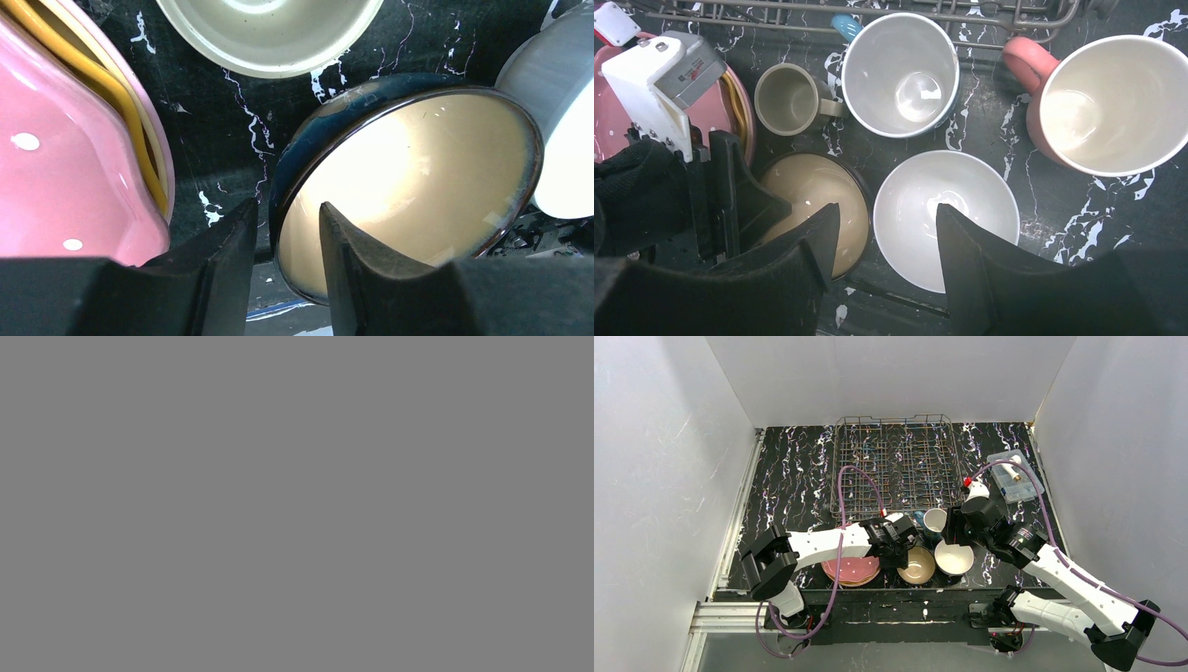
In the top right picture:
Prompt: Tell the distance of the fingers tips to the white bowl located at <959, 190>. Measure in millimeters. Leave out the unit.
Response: 118

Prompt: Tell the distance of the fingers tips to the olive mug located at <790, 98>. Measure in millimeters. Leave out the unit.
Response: 218

